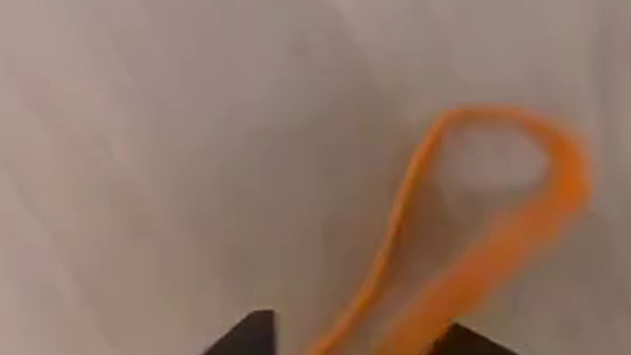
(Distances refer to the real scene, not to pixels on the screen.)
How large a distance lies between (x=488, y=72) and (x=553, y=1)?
0.050 ft

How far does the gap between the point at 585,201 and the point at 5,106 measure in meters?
0.10

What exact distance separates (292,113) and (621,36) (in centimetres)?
5.6

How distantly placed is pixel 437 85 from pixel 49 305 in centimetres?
8.0

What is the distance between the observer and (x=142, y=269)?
122mm

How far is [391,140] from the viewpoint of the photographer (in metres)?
0.12

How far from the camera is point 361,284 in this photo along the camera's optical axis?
120 mm

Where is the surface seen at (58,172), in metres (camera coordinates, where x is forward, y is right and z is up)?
(0.121, -0.046, 0.001)

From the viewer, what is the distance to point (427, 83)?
117mm

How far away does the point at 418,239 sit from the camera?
11.9 cm

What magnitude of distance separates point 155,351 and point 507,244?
6.6 cm

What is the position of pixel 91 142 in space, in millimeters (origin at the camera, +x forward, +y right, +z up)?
(121, -40, 6)

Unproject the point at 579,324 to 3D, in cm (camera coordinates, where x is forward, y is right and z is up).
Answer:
(11.9, 4.6, -2.6)

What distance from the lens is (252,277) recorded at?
0.397 feet

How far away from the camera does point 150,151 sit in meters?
0.12

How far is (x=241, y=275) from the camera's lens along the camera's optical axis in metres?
0.12

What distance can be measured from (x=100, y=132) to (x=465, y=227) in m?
0.07

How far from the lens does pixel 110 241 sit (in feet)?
0.40
